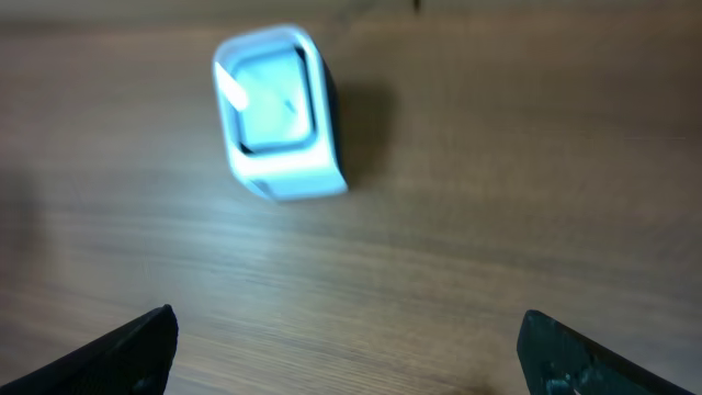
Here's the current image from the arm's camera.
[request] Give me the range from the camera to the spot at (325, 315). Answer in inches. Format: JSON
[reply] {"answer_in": 12.3}
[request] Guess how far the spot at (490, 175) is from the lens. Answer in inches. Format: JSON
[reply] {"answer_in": 11.8}
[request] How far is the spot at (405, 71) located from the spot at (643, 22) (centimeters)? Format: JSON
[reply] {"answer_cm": 19.8}
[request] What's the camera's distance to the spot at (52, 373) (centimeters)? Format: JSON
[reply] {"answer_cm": 6.0}
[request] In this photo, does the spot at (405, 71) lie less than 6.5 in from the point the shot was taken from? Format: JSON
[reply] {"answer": false}
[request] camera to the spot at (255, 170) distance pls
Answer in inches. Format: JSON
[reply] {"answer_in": 11.5}
